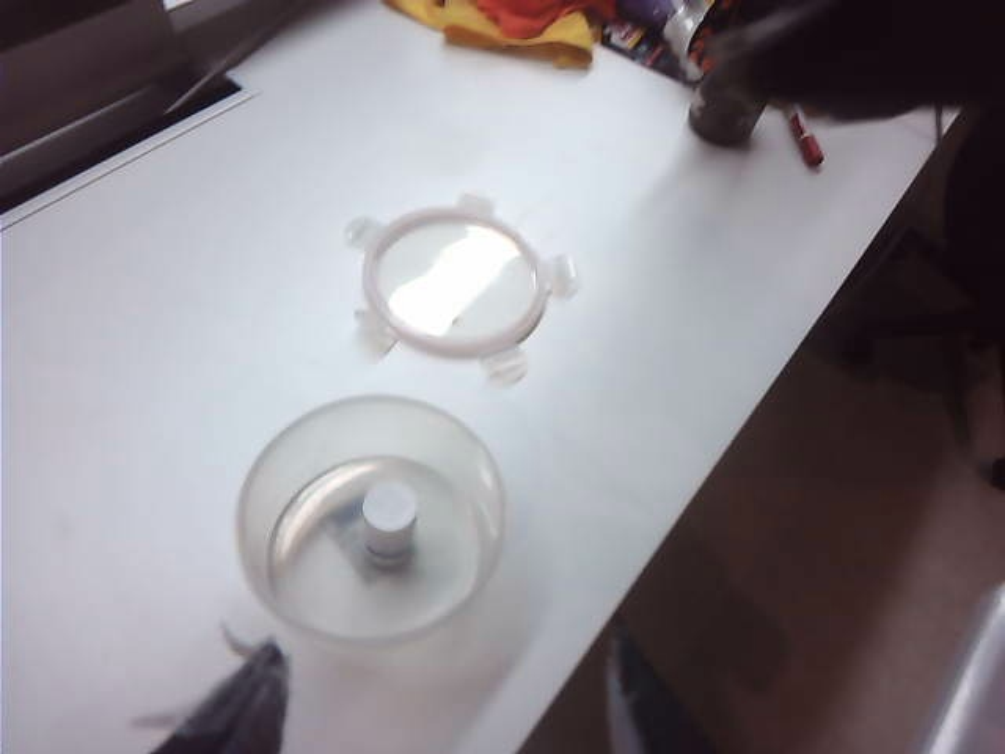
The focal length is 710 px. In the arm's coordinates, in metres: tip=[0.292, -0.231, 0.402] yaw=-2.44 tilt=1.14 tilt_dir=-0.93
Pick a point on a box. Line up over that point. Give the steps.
Box: at (258, 503)
Where the gripper would land: below the image
Offset right in the image: about -0.119 m
Offset up in the image: about 0.187 m
Image right, in the arm's axes = (cos(yaw), sin(yaw)) = (cos(-2.44), sin(-2.44)) = (-0.764, -0.645)
Image up, in the arm's axes = (-sin(yaw), cos(yaw)) = (0.645, -0.764)
Move = offset right * image right + offset up * image up = -0.119 * (-0.764, -0.645) + 0.187 * (0.645, -0.764) = (0.212, -0.066) m
New position = tip + move = (0.292, -0.231) + (0.212, -0.066) = (0.504, -0.297) m
Distance to move = sqrt(0.212^2 + (-0.066)^2) = 0.222 m
Lined up already (within 0.02 m)? 0.222 >= 0.02, so no
